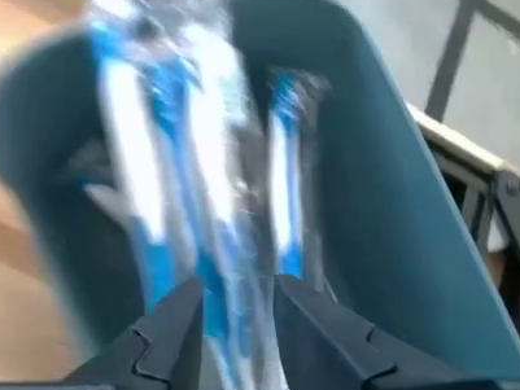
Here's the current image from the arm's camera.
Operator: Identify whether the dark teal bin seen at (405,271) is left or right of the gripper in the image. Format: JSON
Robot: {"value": "right"}
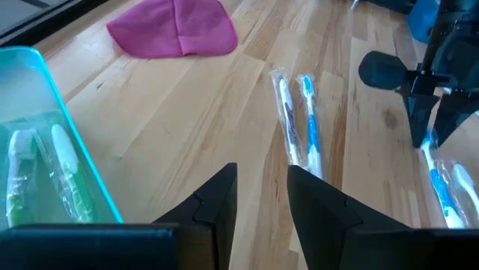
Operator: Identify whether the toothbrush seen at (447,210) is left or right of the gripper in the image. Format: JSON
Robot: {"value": "right"}
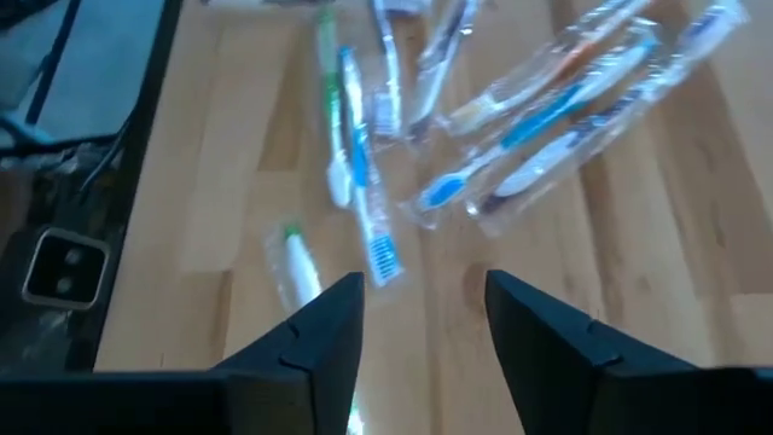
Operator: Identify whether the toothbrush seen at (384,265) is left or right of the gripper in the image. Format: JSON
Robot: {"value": "left"}
